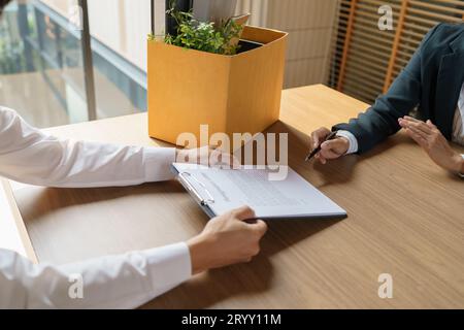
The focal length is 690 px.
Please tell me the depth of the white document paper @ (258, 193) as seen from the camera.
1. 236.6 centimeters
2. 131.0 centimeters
2
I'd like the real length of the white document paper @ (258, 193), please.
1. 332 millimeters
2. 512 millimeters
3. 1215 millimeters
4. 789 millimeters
1
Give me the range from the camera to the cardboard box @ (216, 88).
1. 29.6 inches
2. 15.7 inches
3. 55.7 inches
3
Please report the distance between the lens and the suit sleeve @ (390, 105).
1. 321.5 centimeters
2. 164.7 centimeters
2
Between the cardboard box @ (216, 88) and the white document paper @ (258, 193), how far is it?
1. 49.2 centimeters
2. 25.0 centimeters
2
